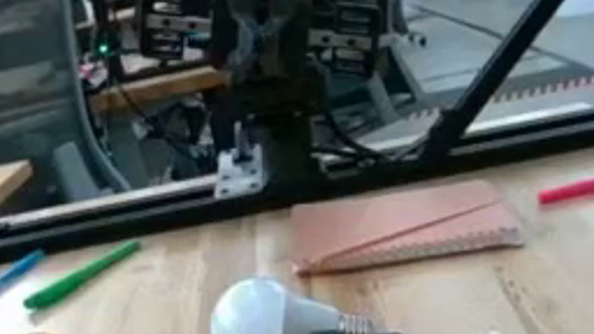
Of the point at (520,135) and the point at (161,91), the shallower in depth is the point at (520,135).
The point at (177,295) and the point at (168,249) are 114 millimeters apart.
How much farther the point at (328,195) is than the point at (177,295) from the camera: 158 millimeters.
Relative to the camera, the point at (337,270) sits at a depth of 603 millimeters.
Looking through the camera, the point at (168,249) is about 722 millimeters away.
